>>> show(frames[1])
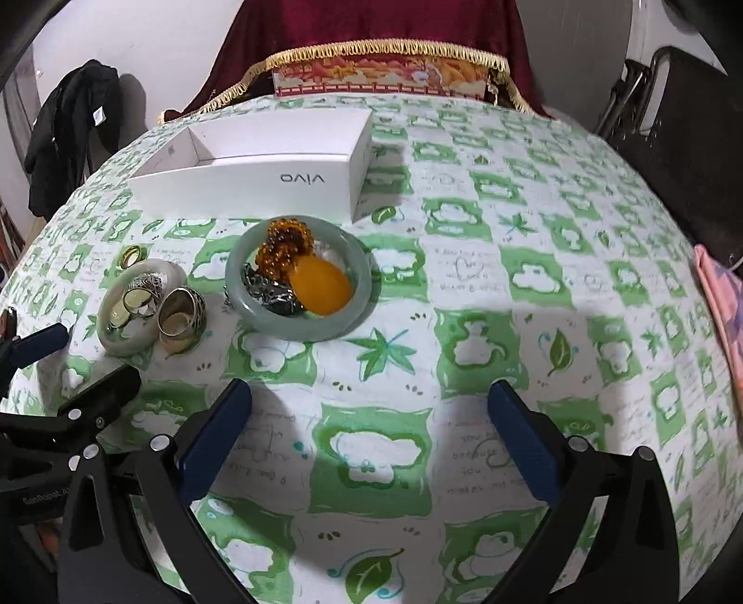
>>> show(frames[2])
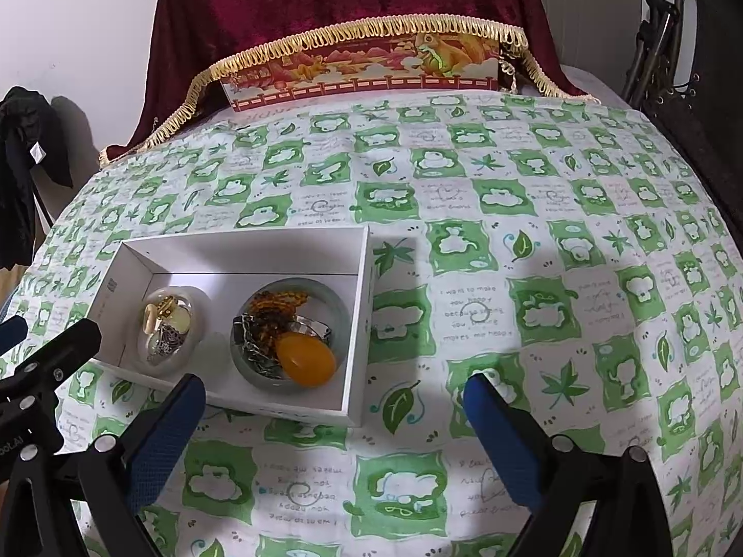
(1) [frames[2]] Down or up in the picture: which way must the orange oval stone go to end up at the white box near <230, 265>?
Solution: up
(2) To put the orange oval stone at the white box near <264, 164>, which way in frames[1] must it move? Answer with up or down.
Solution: up
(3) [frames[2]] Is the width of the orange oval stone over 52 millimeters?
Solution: no
